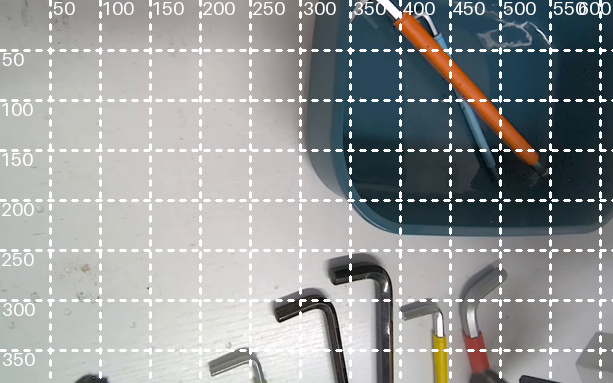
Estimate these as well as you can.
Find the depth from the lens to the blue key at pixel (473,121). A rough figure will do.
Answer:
290 mm.
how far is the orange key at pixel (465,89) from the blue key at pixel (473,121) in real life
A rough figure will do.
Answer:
31 mm.
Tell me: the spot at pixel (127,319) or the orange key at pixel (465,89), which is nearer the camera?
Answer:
The spot at pixel (127,319).
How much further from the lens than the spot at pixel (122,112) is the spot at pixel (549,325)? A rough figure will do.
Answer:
160 mm.
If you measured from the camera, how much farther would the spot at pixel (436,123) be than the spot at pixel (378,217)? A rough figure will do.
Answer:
84 mm.
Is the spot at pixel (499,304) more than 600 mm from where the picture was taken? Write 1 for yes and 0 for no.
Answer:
0
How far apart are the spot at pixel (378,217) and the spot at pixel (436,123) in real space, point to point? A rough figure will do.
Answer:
119 mm.
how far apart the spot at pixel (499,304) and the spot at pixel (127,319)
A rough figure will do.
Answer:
297 mm.
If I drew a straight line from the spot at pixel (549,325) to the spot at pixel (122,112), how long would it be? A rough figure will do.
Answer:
398 mm.
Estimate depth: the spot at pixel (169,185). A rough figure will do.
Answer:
218 mm.
